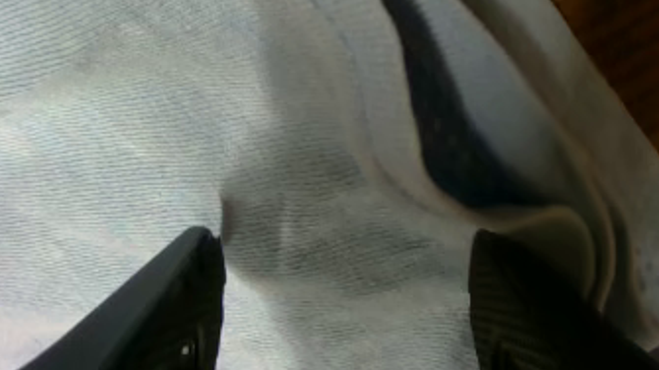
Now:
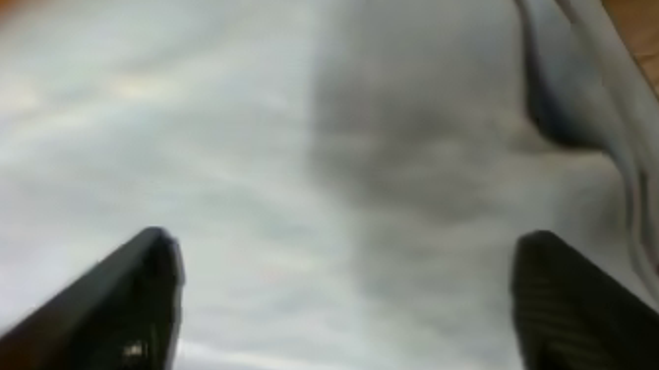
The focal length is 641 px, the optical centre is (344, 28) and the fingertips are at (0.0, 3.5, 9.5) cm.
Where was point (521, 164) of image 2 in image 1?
[458, 218]
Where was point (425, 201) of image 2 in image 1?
[341, 265]
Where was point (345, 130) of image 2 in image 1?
[228, 182]
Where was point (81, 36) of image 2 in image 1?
out of view
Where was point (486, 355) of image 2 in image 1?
out of view
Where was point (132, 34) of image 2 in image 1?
out of view
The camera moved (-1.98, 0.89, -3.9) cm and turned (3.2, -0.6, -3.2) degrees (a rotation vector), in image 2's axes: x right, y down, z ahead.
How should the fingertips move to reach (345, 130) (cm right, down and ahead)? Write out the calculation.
Match in image 1: (228, 182)
Lens distortion: small
Corrected for the turn = (228, 182) rotated by (-3.2, 0.6, 3.2) degrees = (224, 213)
Shift in x = 224 − 345 = -121 px
Pixels from centre = 224 − 344 = -120 px
Depth = (focal length × move right − pixels from centre × move ahead) / shift = (641 × (-1.98) − (-120) × (-3.9)) / (-121) = (-1269.18 − 468) / (-121) = -1737.18 / (-121) = 14.4 cm
Right of the camera = (x − centre x) × depth / focal length = (345 − 344) × 14.4 / 641 = 0.0 cm
Down from the camera = (y − centre y) × depth / focal length = (130 − 28) × 14.4 / 641 = 2.3 cm
Offset = (right, down, depth) − fingertips = (0.0, 2.3, 14.4) − (0.0, 3.5, 9.5) = (0.0, -1.2, 4.9) cm
Between the fingers? no
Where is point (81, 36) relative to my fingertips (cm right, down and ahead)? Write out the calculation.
Match in image 1: out of view, so can't triangulate
Estimated depth ≈ 16.0 cm
Right of the camera = (x − centre x) × depth / focal length = (81 − 344) × 16.0 / 641 = -6.6 cm
Down from the camera = (y − centre y) × depth / focal length = (36 − 28) × 16.0 / 641 = 0.2 cm
Offset = (right, down, depth) − fingertips = (-6.6, 0.2, 16.0) − (0.0, 3.5, 9.5) = (-6.6, -3.3, 6.5) cm
Between the fingers? no
